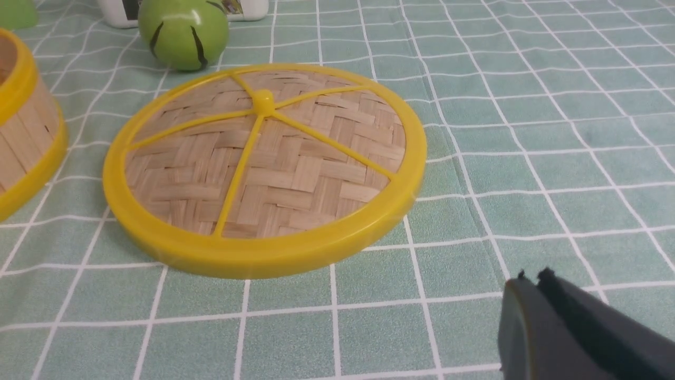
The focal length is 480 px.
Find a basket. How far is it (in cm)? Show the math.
Pixel: (263, 168)
Endpoints: (104, 187), (425, 155)
Span in the image = sqrt((425 - 104)^2 + (187 - 155)^2) = 323 px
Actual span: about 21.2 cm
Depth = focal length * actual span / span in the image = 480 * 21.2 / 323 = 31.5 cm
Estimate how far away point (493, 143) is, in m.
0.361
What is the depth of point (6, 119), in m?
0.303
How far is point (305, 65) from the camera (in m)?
0.422
